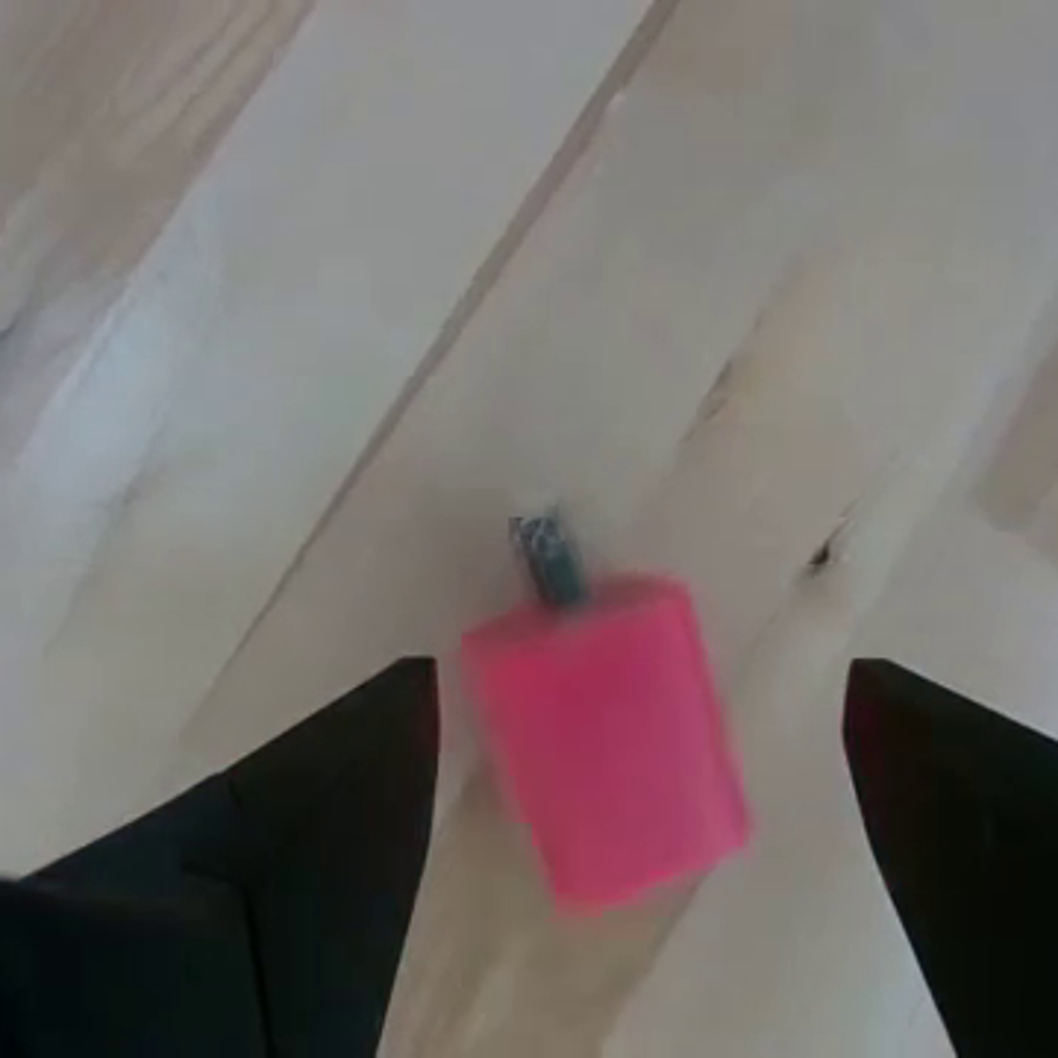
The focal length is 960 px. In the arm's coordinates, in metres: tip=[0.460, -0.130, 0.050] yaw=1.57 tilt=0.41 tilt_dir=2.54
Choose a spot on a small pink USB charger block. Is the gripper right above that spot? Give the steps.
Small pink USB charger block: at (603, 739)
Where the gripper would land: (594, 675)
Error right in the image ≈ 0.001 m
Error up in the image ≈ -0.009 m
Image right, in the arm's axes = (cos(yaw), sin(yaw)) = (cos(1.57), sin(1.57)) = (0.001, 1.000)
Image up, in the arm's axes = (-sin(yaw), cos(yaw)) = (-1.000, 0.001)
Move = error right * image right + error up * image up = 0.001 * (0.001, 1.000) + (-0.009) * (-1.000, 0.001) = (0.009, 0.001) m
Target = tip + move = (0.460, -0.130) + (0.009, 0.001) = (0.469, -0.129) m
Distance to move = sqrt(0.009^2 + 0.001^2) = 0.009 m
Lined up (within 0.02 m)? 0.009 < 0.02, so yes
